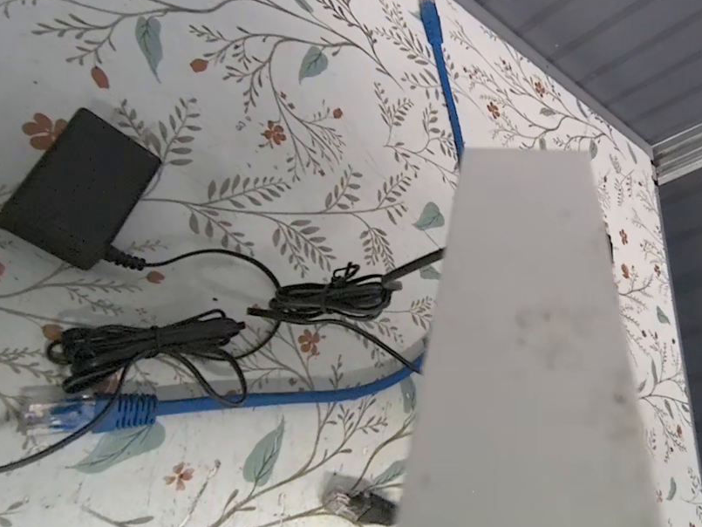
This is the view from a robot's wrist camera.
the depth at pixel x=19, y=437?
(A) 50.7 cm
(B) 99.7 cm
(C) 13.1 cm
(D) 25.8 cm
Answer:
D
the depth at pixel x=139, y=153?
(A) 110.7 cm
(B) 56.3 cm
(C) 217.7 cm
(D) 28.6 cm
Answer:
D
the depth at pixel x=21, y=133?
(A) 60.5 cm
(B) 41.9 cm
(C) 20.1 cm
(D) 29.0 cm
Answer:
D
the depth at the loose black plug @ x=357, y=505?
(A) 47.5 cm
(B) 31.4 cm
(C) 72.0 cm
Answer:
B
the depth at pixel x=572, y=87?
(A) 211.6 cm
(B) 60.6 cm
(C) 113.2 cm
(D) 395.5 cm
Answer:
B
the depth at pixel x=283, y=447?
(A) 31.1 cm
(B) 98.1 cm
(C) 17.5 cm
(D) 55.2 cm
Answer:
A
